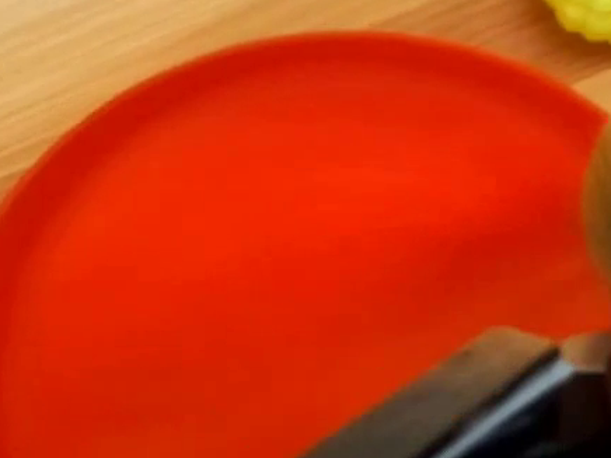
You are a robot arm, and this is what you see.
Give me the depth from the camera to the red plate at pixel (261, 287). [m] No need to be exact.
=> 0.26m
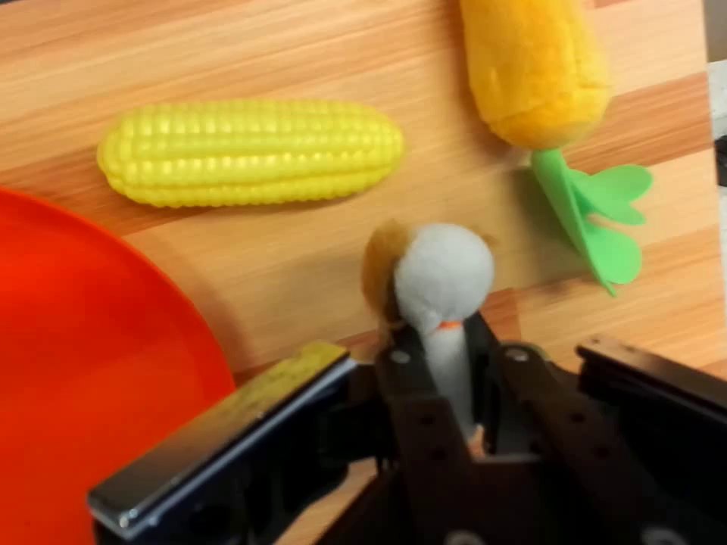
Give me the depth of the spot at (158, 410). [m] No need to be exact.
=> 0.20m
